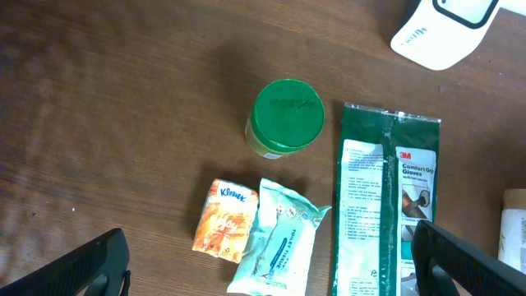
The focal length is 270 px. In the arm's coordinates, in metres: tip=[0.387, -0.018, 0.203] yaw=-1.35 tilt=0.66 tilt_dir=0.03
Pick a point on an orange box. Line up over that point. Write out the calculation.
Orange box: pixel (231, 205)
Where the gripper would land: (234, 215)
Offset right in the image ≈ -0.003 m
Offset up in the image ≈ 0.010 m
Image right, in the arm's axes = (cos(yaw), sin(yaw)) = (cos(-1.35), sin(-1.35)) = (0.219, -0.976)
Image up, in the arm's axes = (-sin(yaw), cos(yaw)) = (0.976, 0.219)
Move = offset right × image right + offset up × image up = -0.003 × (0.219, -0.976) + 0.010 × (0.976, 0.219) = (0.009, 0.005) m
New position = tip + move = (0.387, -0.018) + (0.009, 0.005) = (0.396, -0.013) m
Length of the move = √(0.009² + 0.005²) = 0.010 m
Lined up already (within 0.02 m)? 0.010 < 0.02, so yes
